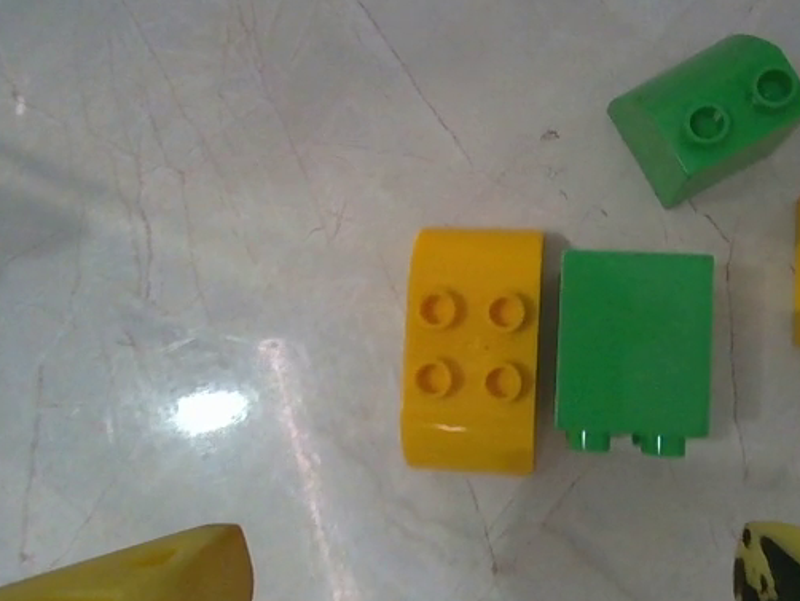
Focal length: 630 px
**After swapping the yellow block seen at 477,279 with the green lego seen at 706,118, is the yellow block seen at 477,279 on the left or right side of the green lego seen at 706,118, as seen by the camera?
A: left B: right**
B

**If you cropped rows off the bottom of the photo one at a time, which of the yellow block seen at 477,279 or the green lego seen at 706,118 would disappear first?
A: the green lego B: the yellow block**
B

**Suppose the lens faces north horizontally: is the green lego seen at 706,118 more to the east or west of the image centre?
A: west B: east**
B

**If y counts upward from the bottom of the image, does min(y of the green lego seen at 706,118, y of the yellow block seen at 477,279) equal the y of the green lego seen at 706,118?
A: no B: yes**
A

